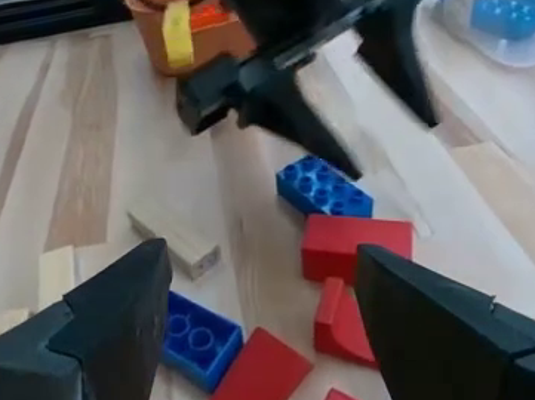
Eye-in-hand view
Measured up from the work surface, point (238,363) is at 1.8 centimetres.
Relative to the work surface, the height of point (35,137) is 0.0 centimetres.
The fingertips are 16.0 centimetres off the work surface.
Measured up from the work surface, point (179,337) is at 2.0 centimetres.
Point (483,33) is 2.0 centimetres above the work surface.
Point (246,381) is 1.6 centimetres above the work surface.
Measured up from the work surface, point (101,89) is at 0.0 centimetres.
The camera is 24.7 centimetres above the work surface.
